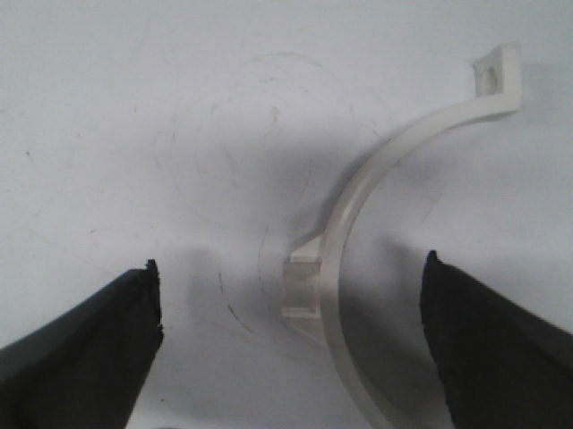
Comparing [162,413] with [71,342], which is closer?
[71,342]

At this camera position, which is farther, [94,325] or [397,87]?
[397,87]

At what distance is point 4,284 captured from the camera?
161 millimetres

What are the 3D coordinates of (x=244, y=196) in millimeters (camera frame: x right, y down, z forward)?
(-15, 1, 159)

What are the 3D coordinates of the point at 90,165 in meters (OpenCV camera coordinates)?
(-0.072, -0.011, 0.162)

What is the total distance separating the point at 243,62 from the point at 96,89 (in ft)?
0.181

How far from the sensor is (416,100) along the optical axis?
6.23 inches

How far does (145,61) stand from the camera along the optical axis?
0.531 feet

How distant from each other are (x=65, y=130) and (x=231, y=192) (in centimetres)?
6.5

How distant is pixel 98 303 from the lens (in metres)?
0.091

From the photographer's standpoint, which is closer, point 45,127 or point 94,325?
point 94,325

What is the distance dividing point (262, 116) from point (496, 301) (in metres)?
0.101

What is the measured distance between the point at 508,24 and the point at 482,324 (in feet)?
0.387

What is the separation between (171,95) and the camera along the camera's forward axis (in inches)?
6.35

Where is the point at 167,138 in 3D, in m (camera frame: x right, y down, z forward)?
(-0.044, -0.021, 0.161)

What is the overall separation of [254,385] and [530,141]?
0.429 ft

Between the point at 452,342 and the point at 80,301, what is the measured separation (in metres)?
0.127

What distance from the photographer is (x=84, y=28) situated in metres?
0.163

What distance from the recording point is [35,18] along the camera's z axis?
164mm

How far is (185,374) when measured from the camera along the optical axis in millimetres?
158

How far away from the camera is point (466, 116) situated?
15.4cm
